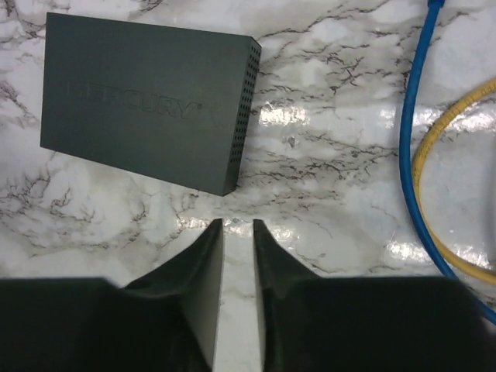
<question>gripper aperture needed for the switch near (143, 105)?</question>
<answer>9.8 cm</answer>
